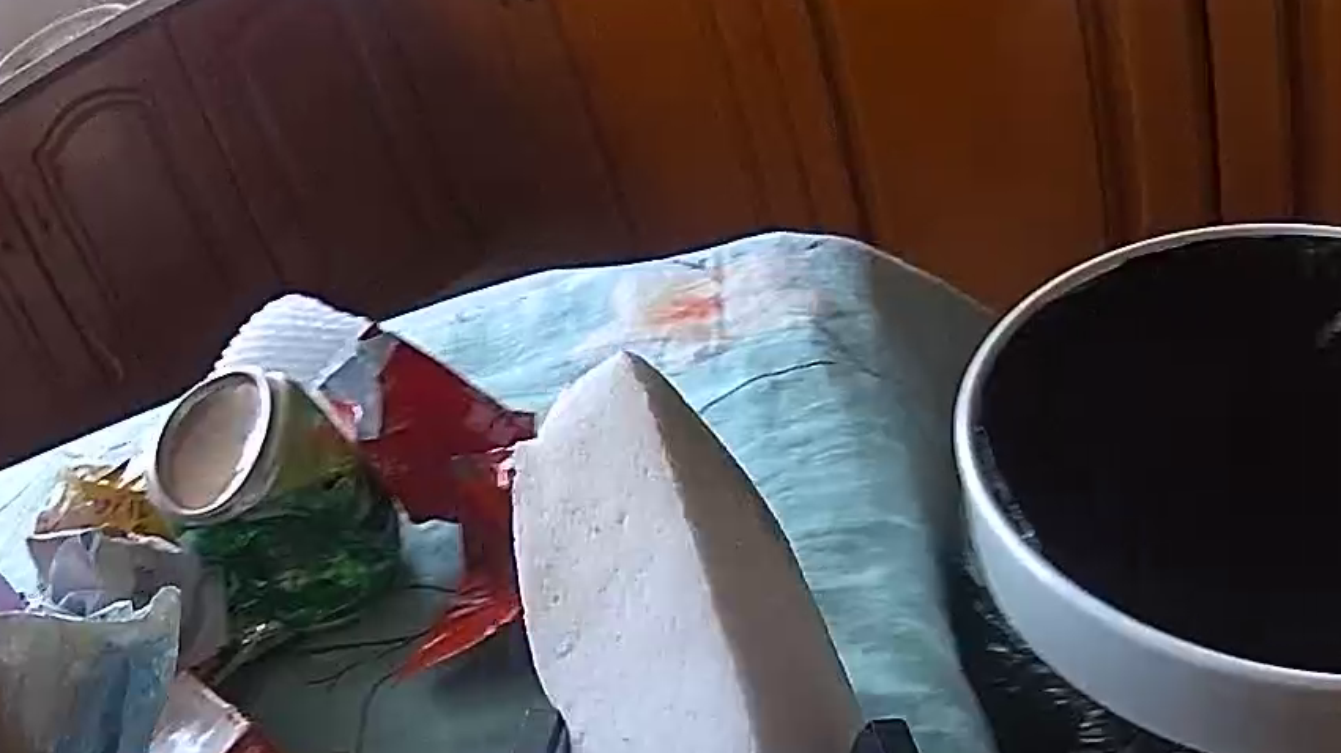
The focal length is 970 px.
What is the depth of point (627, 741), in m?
0.11
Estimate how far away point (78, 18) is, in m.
1.38
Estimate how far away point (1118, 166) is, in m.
0.69
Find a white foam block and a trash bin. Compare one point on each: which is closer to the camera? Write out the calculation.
White foam block: pixel (689, 671), depth ≈ 11.4 cm
Trash bin: pixel (1311, 500), depth ≈ 31.4 cm
Comparison: 11.4 < 31.4
Answer: white foam block
